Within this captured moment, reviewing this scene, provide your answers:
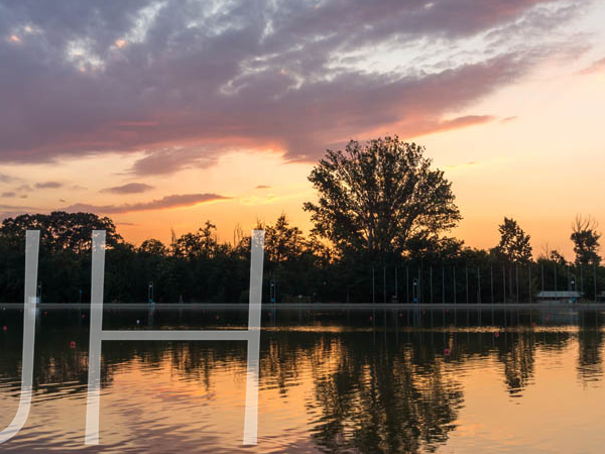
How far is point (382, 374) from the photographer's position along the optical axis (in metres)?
23.8

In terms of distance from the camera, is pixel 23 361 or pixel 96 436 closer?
pixel 96 436

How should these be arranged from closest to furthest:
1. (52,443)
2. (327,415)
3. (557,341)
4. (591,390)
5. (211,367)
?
(52,443)
(327,415)
(591,390)
(211,367)
(557,341)

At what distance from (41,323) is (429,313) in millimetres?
40118

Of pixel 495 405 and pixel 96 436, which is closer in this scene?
pixel 96 436

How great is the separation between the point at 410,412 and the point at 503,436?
286cm

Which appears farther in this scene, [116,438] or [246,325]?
[246,325]

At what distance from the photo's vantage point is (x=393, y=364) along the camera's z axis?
26.9 metres

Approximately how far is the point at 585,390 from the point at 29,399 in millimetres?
15018

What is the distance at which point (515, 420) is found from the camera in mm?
16060

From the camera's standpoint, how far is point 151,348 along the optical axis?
111ft

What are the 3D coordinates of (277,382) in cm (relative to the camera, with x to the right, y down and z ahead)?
(-77, 477, 2190)

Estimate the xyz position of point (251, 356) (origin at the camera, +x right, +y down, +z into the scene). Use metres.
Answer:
(-2.12, 5.37, 29.59)

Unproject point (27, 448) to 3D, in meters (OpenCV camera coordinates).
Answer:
(-5.04, 4.06, 12.93)

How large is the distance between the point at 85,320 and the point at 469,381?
159ft

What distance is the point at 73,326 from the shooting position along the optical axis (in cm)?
5378

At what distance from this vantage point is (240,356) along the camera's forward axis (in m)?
29.6

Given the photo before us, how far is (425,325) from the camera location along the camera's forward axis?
53.3 m

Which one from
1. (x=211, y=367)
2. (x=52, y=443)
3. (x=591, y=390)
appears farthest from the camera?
(x=211, y=367)

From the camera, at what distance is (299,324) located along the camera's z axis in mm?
57577

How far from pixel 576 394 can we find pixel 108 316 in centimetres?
6025

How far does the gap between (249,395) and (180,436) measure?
5.10 m

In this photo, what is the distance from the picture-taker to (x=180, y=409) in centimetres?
1724
